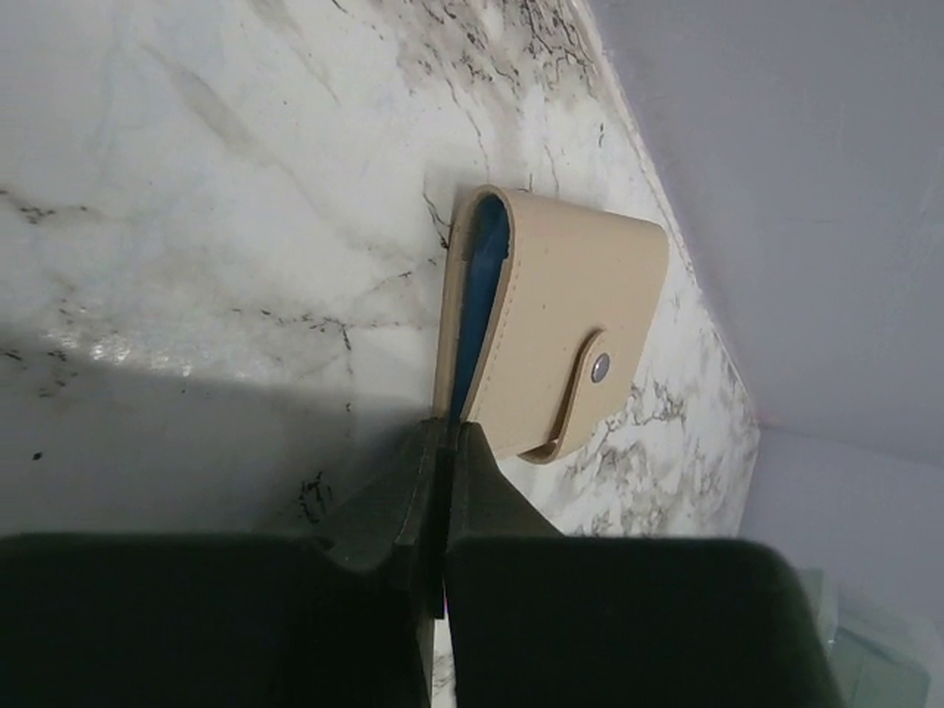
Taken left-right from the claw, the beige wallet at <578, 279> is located 35 mm to the right.
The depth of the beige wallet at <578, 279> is 162 mm.
